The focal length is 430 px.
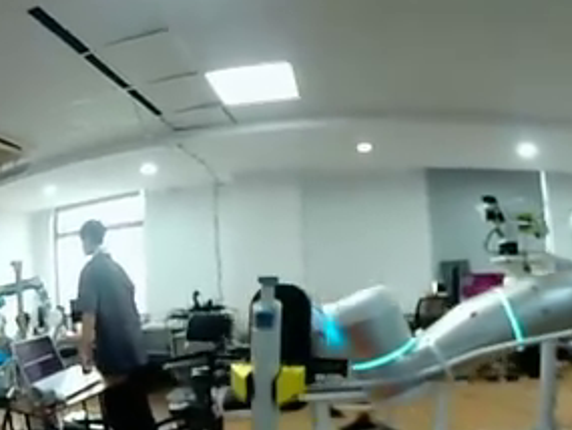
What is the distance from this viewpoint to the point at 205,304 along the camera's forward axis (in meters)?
4.581

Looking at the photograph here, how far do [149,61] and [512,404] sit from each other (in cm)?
389.9

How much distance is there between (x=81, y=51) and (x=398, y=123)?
2.664 meters

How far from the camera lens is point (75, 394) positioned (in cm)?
165.3

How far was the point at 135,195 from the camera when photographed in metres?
5.581

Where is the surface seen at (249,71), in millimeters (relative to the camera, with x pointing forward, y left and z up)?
(2850, 267, 1005)

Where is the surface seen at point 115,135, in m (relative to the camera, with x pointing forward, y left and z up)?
(3.801, 1.616, 0.810)

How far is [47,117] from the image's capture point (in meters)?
3.058

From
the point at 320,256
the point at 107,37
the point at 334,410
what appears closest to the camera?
the point at 107,37

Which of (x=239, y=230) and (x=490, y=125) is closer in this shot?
(x=490, y=125)

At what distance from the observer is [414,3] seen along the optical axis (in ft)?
6.868

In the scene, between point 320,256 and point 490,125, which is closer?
point 490,125

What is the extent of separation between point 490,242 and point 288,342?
1.978 metres

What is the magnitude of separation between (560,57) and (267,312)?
9.884ft

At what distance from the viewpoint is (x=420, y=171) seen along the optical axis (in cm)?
524.2

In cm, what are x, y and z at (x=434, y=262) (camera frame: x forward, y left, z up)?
(503.5, -183.1, -55.1)

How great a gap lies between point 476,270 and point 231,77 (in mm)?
3841

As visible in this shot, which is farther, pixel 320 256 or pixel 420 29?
pixel 320 256

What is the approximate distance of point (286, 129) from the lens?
150.80 inches

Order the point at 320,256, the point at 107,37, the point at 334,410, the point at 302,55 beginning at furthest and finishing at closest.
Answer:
the point at 320,256
the point at 334,410
the point at 302,55
the point at 107,37

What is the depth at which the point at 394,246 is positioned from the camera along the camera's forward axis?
5106mm

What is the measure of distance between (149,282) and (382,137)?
10.869ft

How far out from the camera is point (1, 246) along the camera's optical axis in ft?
15.846
